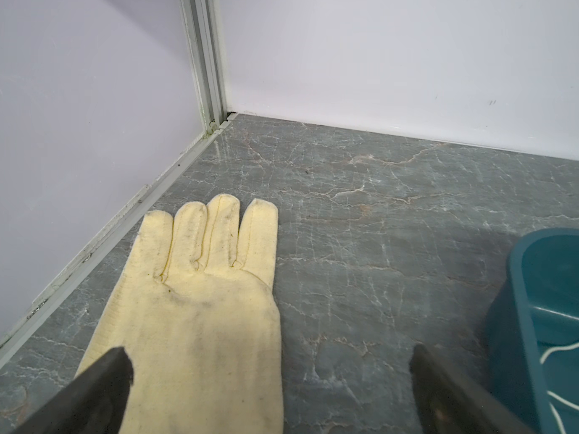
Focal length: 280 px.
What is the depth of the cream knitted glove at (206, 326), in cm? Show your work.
Physical size ≈ 13.5 cm
Endpoints: (97, 326), (280, 326)
Apparent size = 280 - 97 = 183 px
Depth = focal length * physical size / apparent size = 280 * 13.5 / 183 = 20.7 cm
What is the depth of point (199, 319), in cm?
20.7
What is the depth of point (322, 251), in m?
0.256
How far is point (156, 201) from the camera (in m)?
0.316
